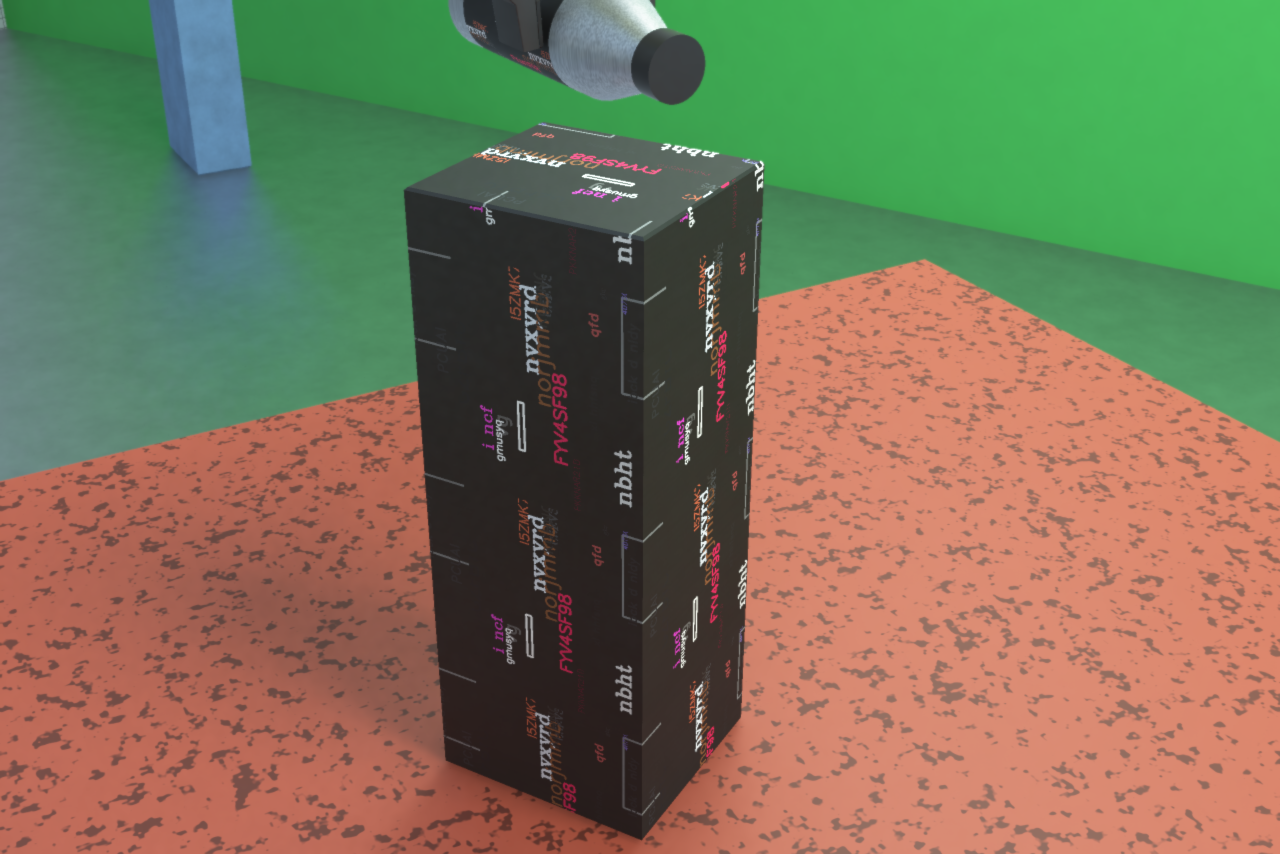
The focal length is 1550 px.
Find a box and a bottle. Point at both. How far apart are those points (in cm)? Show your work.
Box: at (588, 458), depth ≈ 42.0 cm
Bottle: at (597, 47), depth ≈ 67.1 cm
Offset in the image plane ≈ 17.3 cm
Depth offset = 67.1 − 42.0 = 25.1 cm
Distance = √(offset in the image plane² + depth offset²) = √(17.3² + 25.1²) = 30.5 cm
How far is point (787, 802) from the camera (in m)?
0.490
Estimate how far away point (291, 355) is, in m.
2.500
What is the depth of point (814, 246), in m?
2.920
